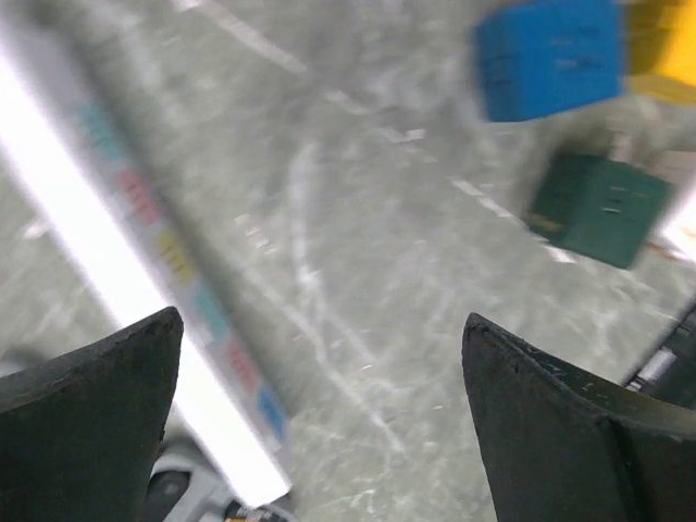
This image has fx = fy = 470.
A crop window is centered on the white power strip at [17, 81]. To re-center it on the dark green plastic cube socket, which way should it slide, left or right? -> right
Swiping on a touchscreen showing this image from the white power strip straight over to the dark green plastic cube socket, would the swipe go right or left? -> right
If a level laser beam moves downward across the image from its top, which of the dark green plastic cube socket or the white power strip does it cross first? -> the white power strip
